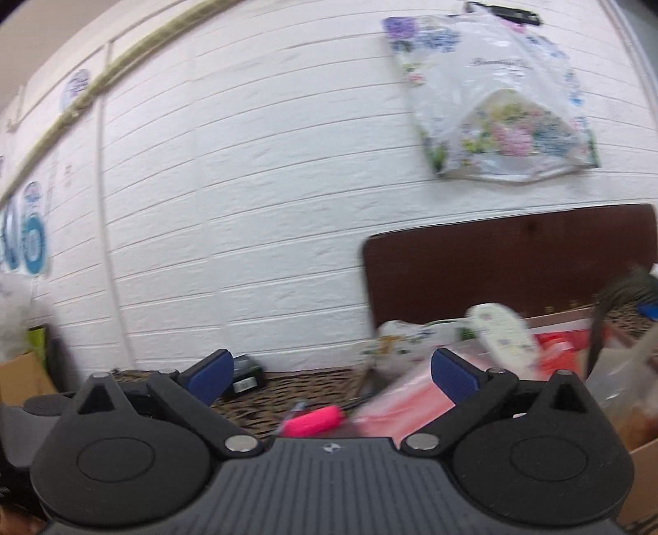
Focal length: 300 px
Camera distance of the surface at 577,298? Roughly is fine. ~51 cm
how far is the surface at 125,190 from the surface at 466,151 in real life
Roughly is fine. ~74 cm
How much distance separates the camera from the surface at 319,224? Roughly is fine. ~56 cm
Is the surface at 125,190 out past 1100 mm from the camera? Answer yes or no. no
